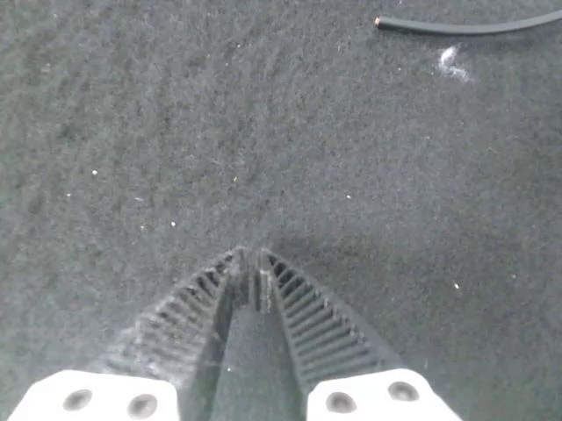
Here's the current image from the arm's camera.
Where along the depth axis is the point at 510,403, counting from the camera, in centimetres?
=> Roughly 13.1 cm.
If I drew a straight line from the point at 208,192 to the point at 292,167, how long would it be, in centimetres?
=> Roughly 3.1 cm.
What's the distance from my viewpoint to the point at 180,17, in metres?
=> Roughly 0.143 m.
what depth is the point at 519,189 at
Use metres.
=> Roughly 0.137 m.
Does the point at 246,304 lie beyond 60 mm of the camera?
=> Yes.
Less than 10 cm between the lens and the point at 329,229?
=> No.
